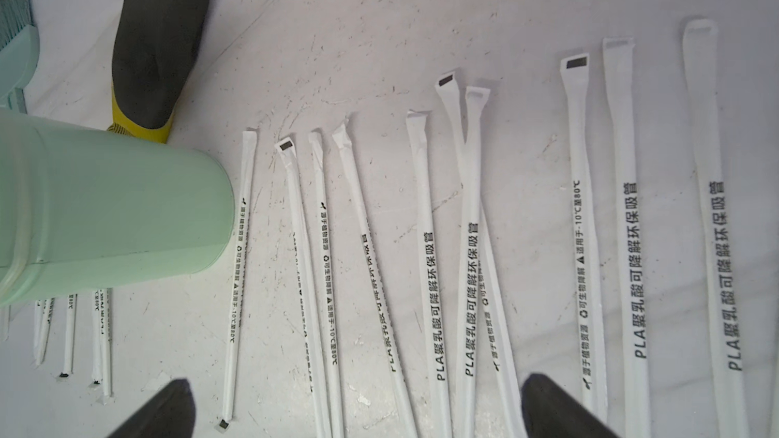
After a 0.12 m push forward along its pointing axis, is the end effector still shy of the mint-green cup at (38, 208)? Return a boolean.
False

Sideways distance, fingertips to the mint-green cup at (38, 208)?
Left: 0.158 m

